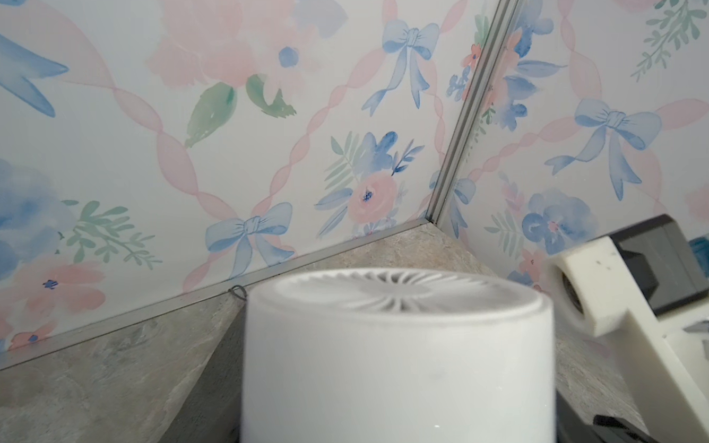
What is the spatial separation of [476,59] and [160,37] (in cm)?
61.1

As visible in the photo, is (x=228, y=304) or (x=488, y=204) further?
(x=488, y=204)

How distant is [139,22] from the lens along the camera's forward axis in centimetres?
37.7

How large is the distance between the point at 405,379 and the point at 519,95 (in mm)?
811

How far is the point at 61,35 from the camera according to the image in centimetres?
35.1

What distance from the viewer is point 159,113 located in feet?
1.421

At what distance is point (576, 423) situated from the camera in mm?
79

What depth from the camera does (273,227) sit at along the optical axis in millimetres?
627

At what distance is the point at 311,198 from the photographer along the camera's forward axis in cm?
64.9

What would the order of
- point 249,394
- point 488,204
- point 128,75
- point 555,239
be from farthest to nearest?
point 488,204, point 555,239, point 128,75, point 249,394

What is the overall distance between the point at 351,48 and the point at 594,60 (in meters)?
0.465

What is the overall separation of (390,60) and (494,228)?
0.466m

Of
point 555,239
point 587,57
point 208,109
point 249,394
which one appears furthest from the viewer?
point 555,239

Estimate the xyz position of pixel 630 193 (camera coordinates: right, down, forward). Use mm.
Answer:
(517, -47, 608)

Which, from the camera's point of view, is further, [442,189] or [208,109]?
[442,189]

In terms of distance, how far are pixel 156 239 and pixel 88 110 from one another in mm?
176

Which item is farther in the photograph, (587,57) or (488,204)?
(488,204)

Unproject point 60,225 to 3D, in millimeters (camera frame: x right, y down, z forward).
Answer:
(-320, 1, 435)

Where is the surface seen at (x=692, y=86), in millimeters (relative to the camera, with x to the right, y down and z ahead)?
(553, -206, 507)

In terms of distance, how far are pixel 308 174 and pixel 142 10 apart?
0.306 m

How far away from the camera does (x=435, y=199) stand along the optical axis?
917 millimetres

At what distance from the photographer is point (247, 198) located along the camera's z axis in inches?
22.27

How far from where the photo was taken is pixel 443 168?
87.7cm
